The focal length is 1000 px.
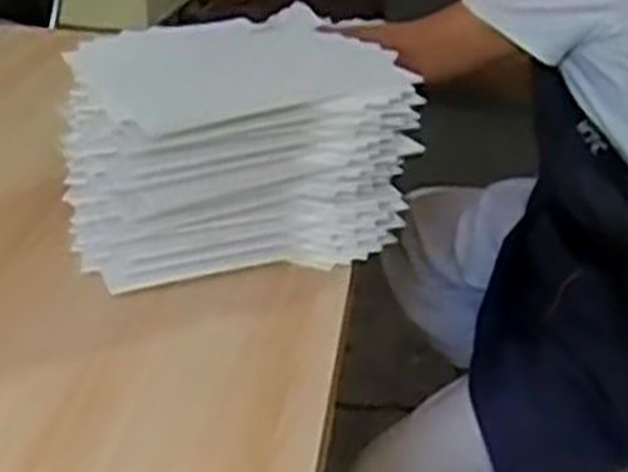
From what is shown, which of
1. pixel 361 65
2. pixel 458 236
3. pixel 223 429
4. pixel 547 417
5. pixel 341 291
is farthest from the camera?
pixel 458 236

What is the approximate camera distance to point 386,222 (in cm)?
92.1

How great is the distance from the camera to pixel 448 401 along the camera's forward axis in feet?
3.776

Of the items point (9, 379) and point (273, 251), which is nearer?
point (9, 379)

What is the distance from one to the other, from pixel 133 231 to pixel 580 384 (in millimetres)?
533

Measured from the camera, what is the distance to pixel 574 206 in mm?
1187

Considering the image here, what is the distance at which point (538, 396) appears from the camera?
42.19 inches

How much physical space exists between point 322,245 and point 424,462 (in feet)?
1.188

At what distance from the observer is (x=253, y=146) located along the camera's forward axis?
0.882 m

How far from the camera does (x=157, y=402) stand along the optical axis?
734 mm

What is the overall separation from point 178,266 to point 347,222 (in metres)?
0.156

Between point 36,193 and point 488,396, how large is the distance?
1.730ft

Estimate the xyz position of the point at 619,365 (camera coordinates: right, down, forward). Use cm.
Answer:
(34.4, 14.6, 111.0)

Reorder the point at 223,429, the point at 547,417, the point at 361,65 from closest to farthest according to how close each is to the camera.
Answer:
the point at 223,429 < the point at 361,65 < the point at 547,417

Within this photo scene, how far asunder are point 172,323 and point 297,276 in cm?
13.2

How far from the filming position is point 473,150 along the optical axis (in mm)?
1446

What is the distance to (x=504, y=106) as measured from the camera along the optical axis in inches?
51.77

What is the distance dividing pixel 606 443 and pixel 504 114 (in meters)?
0.481

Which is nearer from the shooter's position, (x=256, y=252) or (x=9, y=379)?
(x=9, y=379)

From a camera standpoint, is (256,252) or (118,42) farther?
(118,42)

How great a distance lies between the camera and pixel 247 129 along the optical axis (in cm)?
87.8

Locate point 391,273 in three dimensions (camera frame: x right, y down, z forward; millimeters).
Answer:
(120, 57, 1545)

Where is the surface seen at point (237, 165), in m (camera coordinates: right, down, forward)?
(-0.066, -0.062, 0.874)
